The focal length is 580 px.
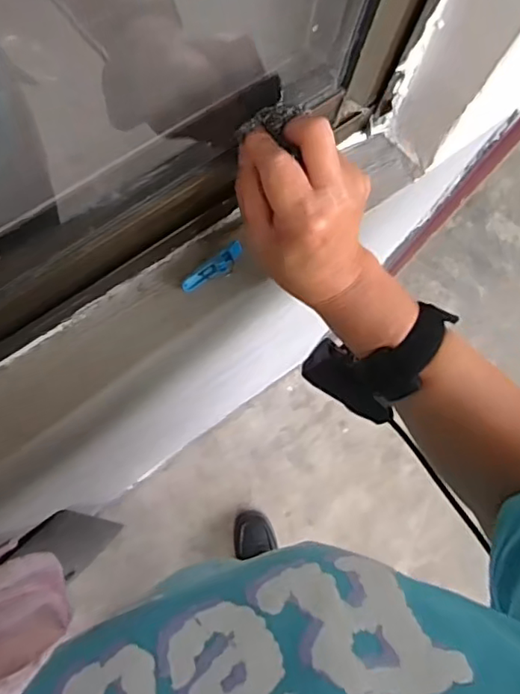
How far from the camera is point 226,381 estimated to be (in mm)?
1393

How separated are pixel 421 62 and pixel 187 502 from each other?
3.785 feet

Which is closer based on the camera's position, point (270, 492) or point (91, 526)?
point (91, 526)

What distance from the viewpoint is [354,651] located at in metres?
0.24

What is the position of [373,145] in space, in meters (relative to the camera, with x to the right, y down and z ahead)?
(0.093, -0.168, 0.469)

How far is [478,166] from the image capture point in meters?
0.59

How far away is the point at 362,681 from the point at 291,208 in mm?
218

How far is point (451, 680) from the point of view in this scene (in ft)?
0.77

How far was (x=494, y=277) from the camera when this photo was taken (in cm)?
171.3

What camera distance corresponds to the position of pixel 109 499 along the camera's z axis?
131.6 cm

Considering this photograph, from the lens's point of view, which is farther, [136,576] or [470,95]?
[136,576]

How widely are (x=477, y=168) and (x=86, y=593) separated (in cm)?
117.7

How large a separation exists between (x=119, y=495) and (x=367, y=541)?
0.57m

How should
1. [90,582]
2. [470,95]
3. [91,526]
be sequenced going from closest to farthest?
[470,95] → [91,526] → [90,582]

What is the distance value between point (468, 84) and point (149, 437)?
1.12 meters

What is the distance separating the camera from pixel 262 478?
141.1 centimetres

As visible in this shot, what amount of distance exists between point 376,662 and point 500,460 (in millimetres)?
203

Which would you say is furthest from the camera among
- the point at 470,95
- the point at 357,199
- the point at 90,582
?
the point at 90,582

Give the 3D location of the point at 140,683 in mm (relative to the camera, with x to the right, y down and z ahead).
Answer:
(-49, 131, 248)

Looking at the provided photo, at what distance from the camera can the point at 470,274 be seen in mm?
1718

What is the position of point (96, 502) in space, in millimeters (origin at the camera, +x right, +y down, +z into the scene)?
(-363, 331, 1300)

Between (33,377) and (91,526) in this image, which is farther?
(91,526)

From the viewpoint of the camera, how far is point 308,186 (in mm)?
322
